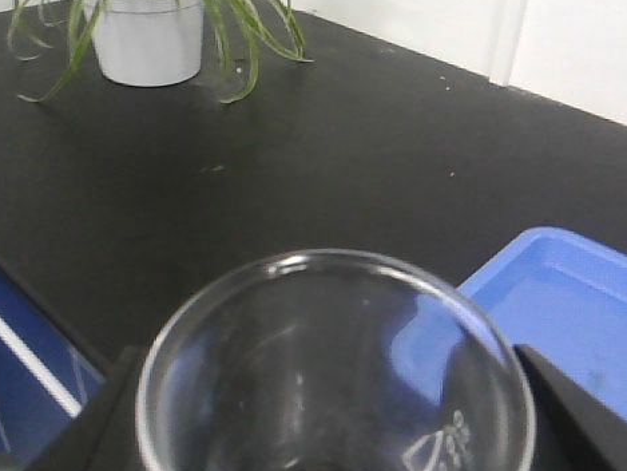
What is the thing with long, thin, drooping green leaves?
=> A potted plant
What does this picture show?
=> A dark, shiny rounded object fills the bottom of a close-up view over a black surface, with a blue item and a potted plant also in view.
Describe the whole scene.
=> A black surface stretches across most of the view, with a white pot holding a long-leaved green plant at the top left. A flat blue item with a raised rim sits at the right, and a large, glossy dark object with a rounded rim is in front at the bottom. Part of something blue with a pale stripe shows at the lower left.
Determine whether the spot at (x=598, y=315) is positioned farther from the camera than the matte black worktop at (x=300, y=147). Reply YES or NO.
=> NO.
